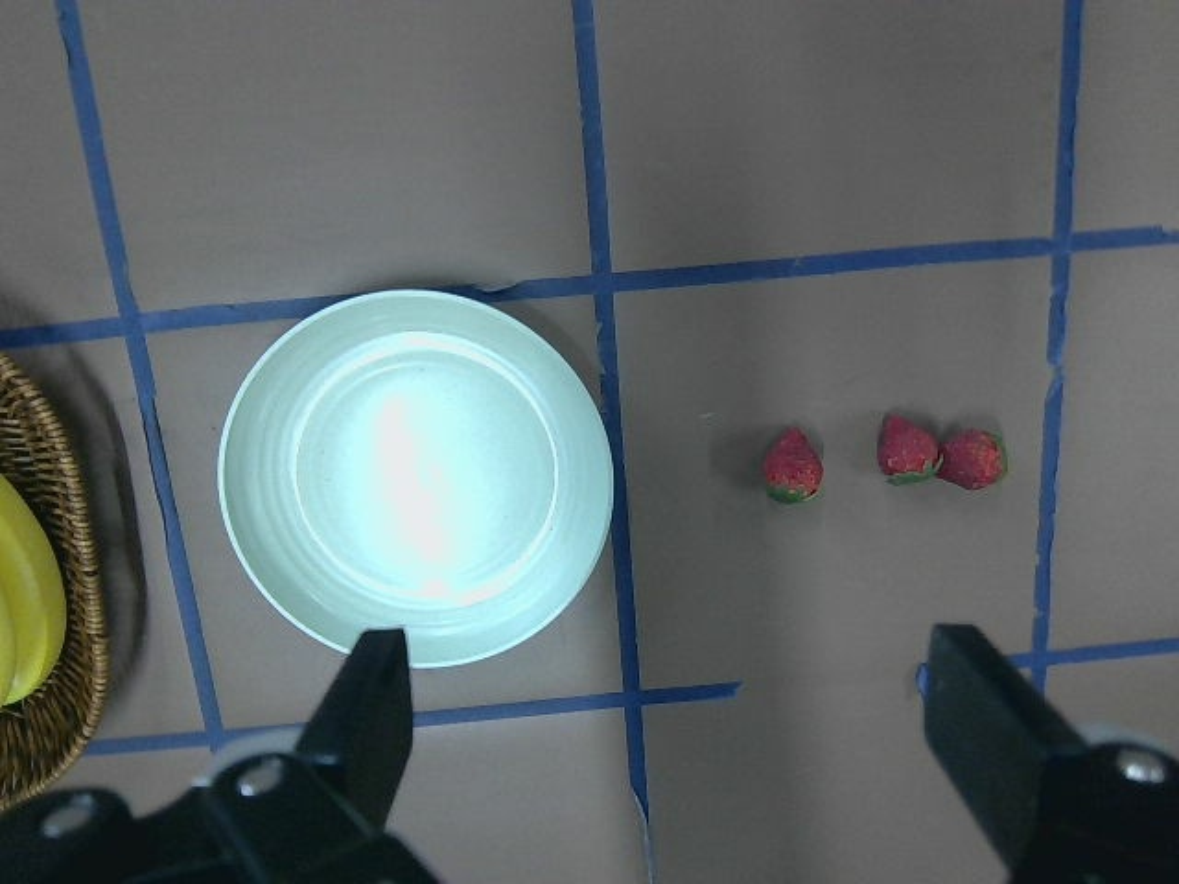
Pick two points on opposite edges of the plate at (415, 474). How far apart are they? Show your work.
True size ≈ 19.6 cm
Edges: (224, 436), (608, 517)
Size in pixels = √((608 - 224)² + (517 - 436)²) = 392 px
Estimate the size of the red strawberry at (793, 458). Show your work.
True size ≈ 4.0 cm
Edges: (793, 428), (793, 501)
Size in pixels = 501 - 428 = 73 px
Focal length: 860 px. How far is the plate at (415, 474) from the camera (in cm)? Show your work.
Distance = focal length · true size / size in pixels = 860 · 19.6 / 392 = 43.0 cm
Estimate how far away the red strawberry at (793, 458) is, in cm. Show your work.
Distance = focal length · true size / size in pixels = 860 · 4.0 / 73 = 47.1 cm
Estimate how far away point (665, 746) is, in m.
0.504
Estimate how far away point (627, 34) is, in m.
0.409
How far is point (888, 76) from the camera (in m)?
0.420
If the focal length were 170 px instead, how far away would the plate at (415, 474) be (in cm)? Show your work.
Distance = focal length · true size / size in pixels = 170 · 19.6 / 392 = 8.5 cm
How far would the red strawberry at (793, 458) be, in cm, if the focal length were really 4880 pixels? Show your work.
Distance = focal length · true size / size in pixels = 4880 · 4.0 / 73 = 267.4 cm
